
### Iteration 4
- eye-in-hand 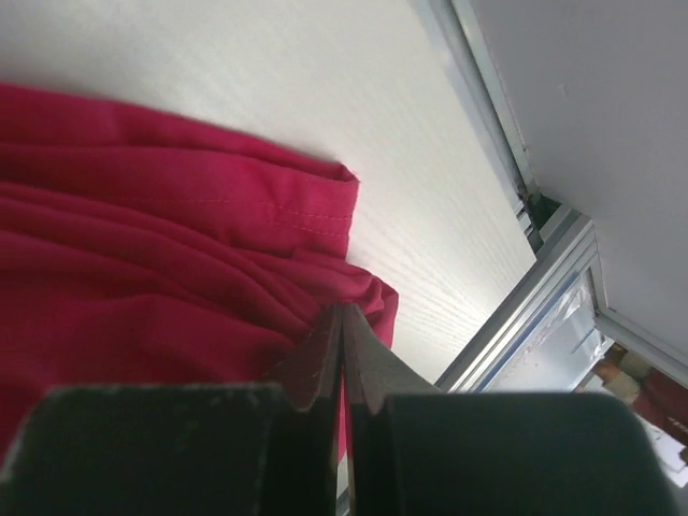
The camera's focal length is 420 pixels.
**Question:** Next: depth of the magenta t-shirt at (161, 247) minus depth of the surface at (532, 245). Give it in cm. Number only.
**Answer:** -23.3


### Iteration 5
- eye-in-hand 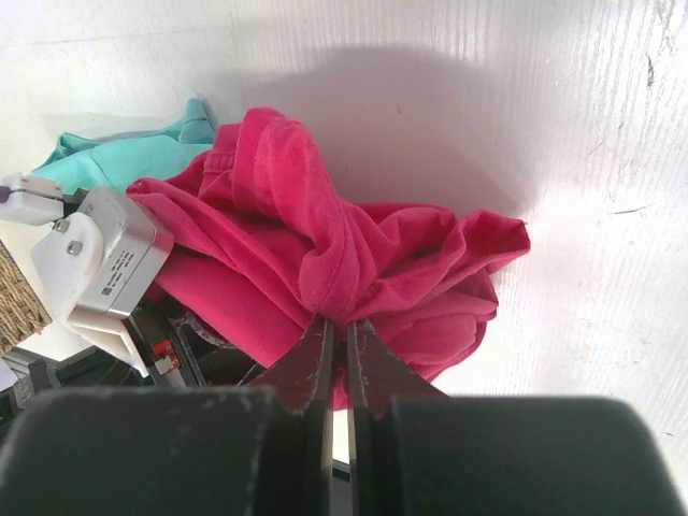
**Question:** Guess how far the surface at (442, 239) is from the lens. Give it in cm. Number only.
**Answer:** 20.1

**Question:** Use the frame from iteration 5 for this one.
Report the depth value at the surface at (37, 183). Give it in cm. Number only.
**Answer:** 18.1


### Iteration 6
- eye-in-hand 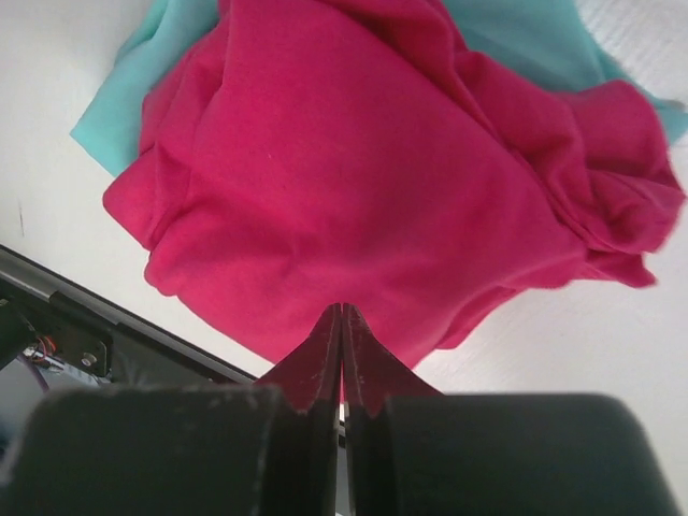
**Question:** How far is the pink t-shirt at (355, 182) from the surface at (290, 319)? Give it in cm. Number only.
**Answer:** 7.6

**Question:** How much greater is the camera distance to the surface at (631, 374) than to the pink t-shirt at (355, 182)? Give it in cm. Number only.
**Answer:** 8.8


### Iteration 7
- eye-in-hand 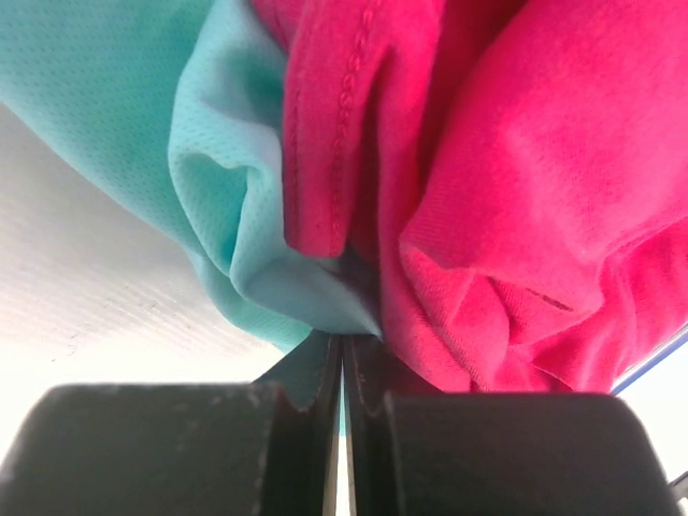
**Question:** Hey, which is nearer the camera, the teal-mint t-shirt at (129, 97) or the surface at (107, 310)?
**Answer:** teal-mint t-shirt at (129, 97)

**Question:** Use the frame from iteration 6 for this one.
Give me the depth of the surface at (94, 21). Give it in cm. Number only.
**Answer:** 20.6

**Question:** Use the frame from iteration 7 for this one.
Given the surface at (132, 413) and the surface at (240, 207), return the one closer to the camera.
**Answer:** surface at (132, 413)

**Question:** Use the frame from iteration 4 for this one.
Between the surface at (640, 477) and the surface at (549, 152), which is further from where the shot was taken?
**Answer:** surface at (549, 152)

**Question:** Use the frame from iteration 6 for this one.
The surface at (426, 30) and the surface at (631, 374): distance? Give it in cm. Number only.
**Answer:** 23.9

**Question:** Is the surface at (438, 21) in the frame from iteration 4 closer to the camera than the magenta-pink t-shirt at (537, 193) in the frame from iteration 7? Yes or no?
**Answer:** no

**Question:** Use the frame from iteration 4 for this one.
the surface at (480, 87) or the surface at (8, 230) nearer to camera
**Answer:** surface at (8, 230)

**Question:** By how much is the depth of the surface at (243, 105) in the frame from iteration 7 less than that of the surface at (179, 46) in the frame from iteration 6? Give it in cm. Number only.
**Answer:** 7.3

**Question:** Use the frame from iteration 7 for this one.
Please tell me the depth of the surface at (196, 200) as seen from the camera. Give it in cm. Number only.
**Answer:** 10.8

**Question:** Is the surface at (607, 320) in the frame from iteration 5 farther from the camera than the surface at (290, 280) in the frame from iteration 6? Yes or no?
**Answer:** yes

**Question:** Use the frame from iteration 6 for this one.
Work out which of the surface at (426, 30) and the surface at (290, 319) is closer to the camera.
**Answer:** surface at (426, 30)

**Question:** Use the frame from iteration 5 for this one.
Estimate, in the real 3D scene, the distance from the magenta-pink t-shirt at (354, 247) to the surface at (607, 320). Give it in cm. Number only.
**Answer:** 19.3

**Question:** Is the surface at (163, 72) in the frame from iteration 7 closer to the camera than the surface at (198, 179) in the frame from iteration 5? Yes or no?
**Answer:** yes

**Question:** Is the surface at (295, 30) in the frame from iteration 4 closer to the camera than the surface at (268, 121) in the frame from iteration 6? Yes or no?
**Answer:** yes

